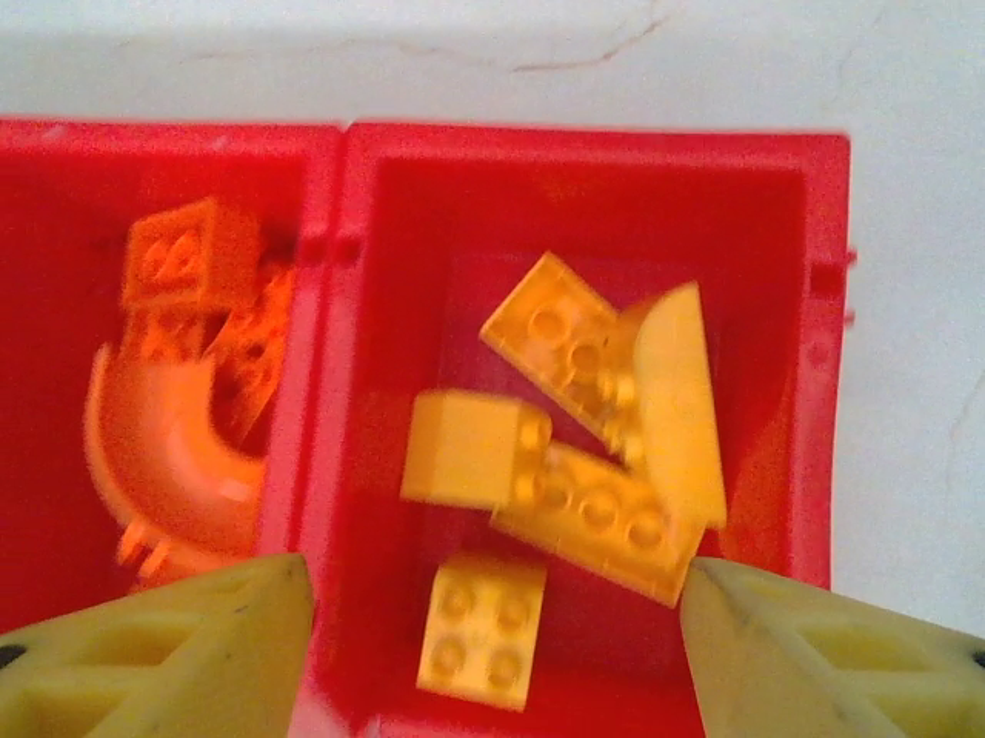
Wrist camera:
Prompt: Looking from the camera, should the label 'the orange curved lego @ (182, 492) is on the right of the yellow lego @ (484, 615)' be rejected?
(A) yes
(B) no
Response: A

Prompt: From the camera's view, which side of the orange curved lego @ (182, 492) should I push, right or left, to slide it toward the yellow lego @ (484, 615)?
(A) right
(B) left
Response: B

